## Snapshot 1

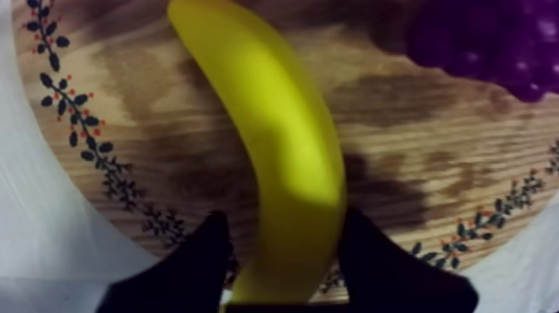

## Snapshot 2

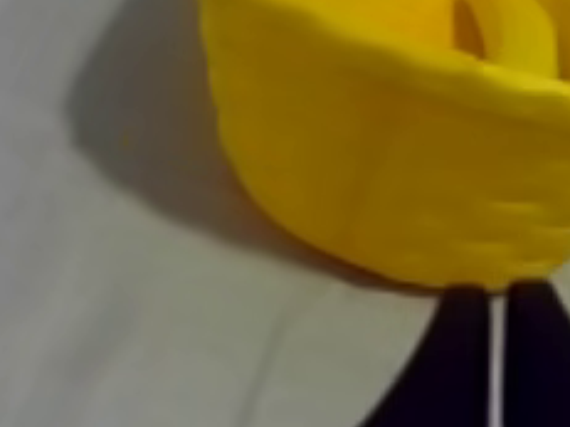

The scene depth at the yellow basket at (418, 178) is 30 centimetres.
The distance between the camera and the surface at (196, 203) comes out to 38 centimetres.
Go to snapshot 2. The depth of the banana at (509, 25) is 46 centimetres.
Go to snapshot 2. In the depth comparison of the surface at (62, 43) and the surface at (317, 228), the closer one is the surface at (317, 228).
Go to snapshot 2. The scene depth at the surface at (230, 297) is 35 centimetres.
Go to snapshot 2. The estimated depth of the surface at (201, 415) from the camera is 31 centimetres.
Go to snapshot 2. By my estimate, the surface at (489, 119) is 27 centimetres from the camera.
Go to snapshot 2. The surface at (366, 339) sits 34 centimetres from the camera.
